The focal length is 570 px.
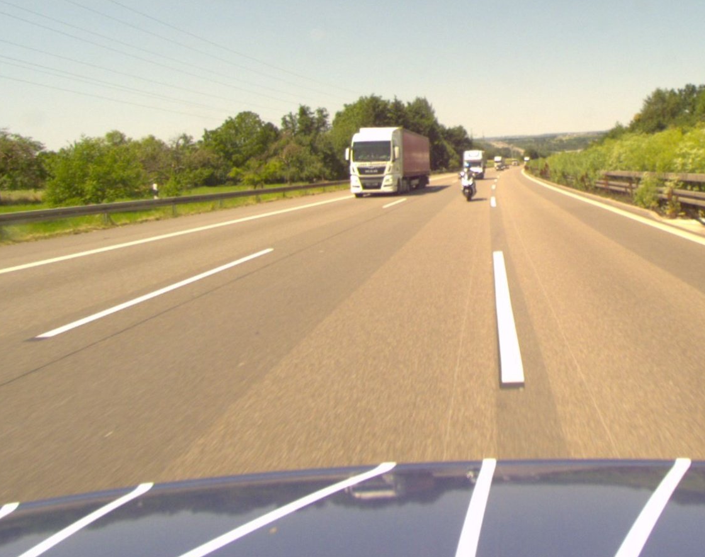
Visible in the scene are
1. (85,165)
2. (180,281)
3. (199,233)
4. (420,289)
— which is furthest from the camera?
(85,165)

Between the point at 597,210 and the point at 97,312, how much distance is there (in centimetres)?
1495

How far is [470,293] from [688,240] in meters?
6.26

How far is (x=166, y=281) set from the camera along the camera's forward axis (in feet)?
33.3

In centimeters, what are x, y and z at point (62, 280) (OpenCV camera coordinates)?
(-458, -10, 1110)

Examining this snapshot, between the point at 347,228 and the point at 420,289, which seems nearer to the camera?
the point at 420,289

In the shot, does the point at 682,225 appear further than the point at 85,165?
No

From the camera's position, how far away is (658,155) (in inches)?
604

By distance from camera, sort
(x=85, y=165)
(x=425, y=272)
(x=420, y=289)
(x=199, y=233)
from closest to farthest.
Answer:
(x=420, y=289)
(x=425, y=272)
(x=199, y=233)
(x=85, y=165)

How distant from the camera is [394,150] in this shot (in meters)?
31.5

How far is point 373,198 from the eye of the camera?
1251 inches

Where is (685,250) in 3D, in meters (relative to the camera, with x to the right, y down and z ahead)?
(6.19, -0.42, 9.68)

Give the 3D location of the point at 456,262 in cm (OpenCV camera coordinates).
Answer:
(187, -27, 1005)

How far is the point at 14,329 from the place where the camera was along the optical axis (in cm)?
774

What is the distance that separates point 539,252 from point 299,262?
4.46m

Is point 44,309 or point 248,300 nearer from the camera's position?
point 248,300

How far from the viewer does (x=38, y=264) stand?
13.4 metres

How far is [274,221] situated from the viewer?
20.6m

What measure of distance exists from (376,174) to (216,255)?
65.6 feet

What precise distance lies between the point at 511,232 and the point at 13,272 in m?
10.1

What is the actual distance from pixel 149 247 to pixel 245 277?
6114 millimetres

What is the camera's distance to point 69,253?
15.1 m

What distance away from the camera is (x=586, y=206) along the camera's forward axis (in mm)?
19747
